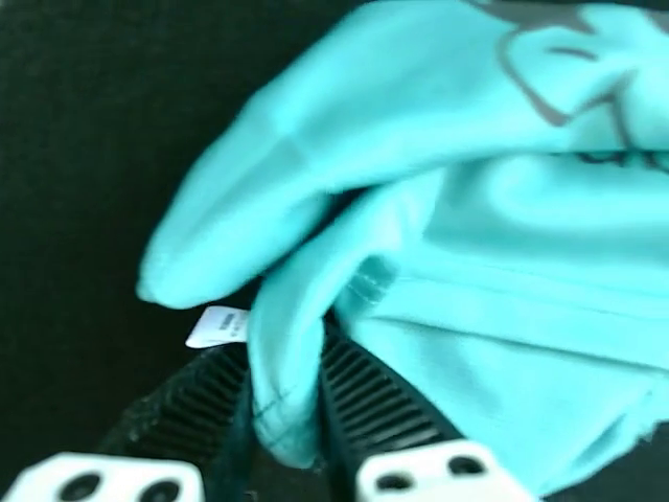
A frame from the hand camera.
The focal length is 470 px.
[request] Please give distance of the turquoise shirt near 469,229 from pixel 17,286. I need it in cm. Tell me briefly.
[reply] Around 12.7 cm, point to point.
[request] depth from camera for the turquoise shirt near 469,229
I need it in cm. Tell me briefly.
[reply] 10.1 cm from the camera.
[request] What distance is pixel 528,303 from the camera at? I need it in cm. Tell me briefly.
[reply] Close to 10.7 cm.
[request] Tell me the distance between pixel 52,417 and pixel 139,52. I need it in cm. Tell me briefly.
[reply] About 10.7 cm, straight-line.
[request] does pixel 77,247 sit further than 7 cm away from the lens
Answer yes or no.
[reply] yes
